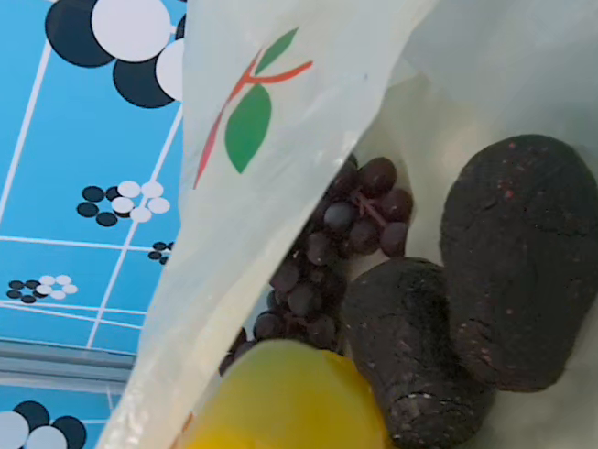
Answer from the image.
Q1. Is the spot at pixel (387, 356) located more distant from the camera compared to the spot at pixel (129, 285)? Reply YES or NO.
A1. NO

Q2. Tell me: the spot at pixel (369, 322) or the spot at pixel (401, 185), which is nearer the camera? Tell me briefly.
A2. The spot at pixel (369, 322).

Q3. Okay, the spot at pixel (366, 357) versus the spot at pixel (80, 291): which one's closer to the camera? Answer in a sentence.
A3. I'd say the spot at pixel (366, 357).

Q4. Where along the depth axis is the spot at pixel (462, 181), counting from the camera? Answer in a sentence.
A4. That's 244 millimetres.

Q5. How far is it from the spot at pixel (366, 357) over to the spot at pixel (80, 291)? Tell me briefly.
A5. Approximately 480 millimetres.

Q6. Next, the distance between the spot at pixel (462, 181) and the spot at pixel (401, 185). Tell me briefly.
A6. Around 109 millimetres.

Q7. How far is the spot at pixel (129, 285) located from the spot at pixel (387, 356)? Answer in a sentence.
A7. I get 464 millimetres.

